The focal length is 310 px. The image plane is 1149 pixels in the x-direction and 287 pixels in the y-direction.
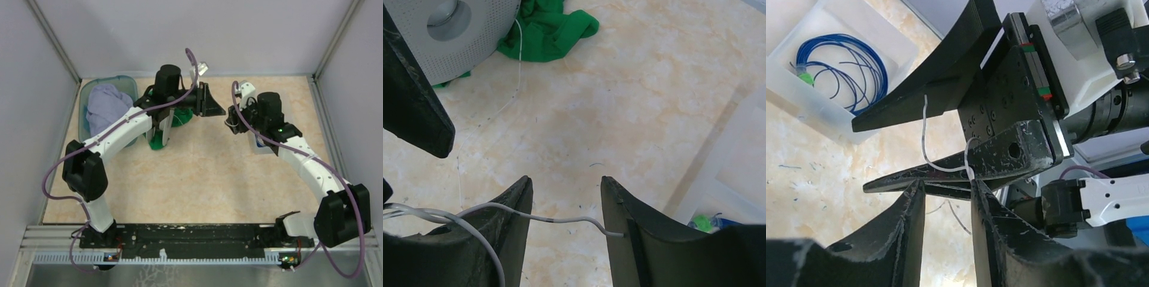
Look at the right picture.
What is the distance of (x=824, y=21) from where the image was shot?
1.469 feet

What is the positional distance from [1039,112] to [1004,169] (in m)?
0.031

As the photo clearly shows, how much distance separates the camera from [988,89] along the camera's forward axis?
0.186 meters

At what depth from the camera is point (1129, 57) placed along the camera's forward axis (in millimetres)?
98

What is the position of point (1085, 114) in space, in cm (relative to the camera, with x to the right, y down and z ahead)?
(7.4, -1.7, 18.3)

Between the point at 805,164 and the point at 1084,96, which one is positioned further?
the point at 805,164

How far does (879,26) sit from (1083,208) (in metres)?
0.409

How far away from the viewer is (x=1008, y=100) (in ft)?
0.549

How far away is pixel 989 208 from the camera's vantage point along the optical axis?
10.5 cm

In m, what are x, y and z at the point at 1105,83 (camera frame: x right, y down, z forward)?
(0.063, -0.025, 0.134)

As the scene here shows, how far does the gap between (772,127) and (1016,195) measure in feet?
1.417

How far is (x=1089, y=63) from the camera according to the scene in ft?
0.422

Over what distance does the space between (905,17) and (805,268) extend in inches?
23.46

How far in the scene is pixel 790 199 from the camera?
34.7 centimetres

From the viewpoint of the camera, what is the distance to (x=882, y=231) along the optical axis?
8.3 centimetres

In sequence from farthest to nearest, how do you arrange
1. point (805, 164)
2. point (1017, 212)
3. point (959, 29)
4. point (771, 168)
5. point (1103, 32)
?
point (1017, 212)
point (805, 164)
point (771, 168)
point (959, 29)
point (1103, 32)

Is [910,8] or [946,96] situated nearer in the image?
[946,96]

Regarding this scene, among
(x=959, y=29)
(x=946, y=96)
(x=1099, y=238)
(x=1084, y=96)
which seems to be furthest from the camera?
(x=1099, y=238)

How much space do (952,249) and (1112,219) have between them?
0.238 m

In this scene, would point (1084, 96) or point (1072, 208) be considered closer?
point (1084, 96)

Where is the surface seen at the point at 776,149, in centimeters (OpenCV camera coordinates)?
(-21.1, 0.7, 35.3)

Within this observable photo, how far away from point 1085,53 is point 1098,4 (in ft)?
0.098

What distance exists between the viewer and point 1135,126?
0.692ft
